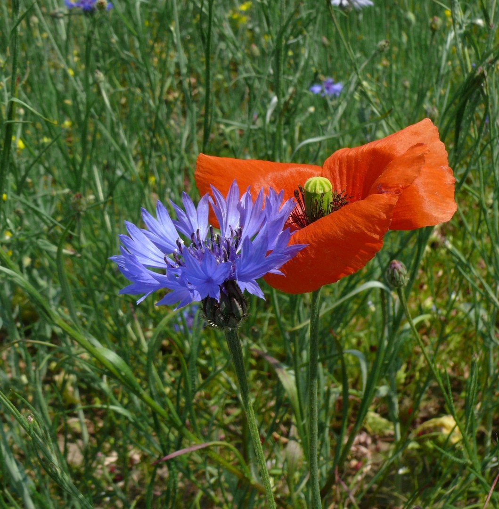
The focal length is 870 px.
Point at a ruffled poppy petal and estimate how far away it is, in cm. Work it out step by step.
Pixel: (337, 245)
Edge pixels: (277, 288), (397, 198)
Apparent size = sqrt((397 - 277)^2 + (288 - 198)^2) = 150 px
Real size: about 3.9 cm
Distance from the camera = focal length * real size / apparent size = 870 * 3.9 / 150 = 22.6 cm
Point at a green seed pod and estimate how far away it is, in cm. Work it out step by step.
Pixel: (317, 197)
Edge pixels: (314, 220), (319, 176)
Apparent size = sqrt((319 - 314)^2 + (220 - 176)^2) = 44 px
Real size: about 1.2 cm
Distance from the camera = focal length * real size / apparent size = 870 * 1.2 / 44 = 23.7 cm
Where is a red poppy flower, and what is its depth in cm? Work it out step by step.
Pixel: (370, 192)
Edge pixels: (201, 194), (454, 179)
Apparent size = sqrt((454 - 201)^2 + (194 - 179)^2) = 253 px
Real size: about 7.0 cm
Distance from the camera = focal length * real size / apparent size = 870 * 7.0 / 253 = 24.1 cm
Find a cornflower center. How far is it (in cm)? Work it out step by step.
Pixel: (206, 245)
Edge pixels: (164, 256), (241, 239)
Apparent size = sqrt((241 - 164)^2 + (256 - 239)^2) = 79 px
Real size: about 2.2 cm
Distance from the camera = focal length * real size / apparent size = 870 * 2.2 / 79 = 24.2 cm
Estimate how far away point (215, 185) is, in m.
0.257
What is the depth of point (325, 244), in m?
0.226
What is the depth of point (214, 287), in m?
0.209
